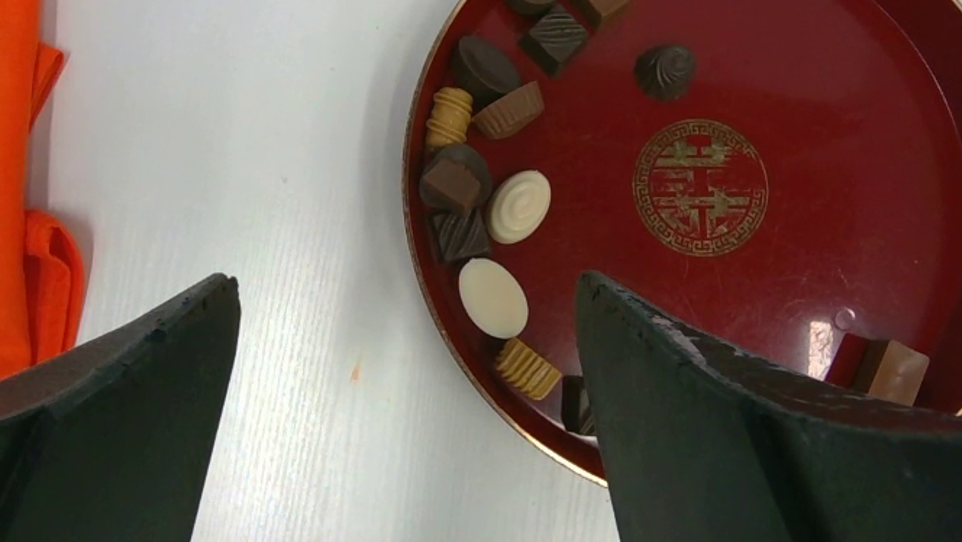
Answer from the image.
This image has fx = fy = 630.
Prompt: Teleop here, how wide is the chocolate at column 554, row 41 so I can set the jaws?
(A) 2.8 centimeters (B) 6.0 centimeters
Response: A

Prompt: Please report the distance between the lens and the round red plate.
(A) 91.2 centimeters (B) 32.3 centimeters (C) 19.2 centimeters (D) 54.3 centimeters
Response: B

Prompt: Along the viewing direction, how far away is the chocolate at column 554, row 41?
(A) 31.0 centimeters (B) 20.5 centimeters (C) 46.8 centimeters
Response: A

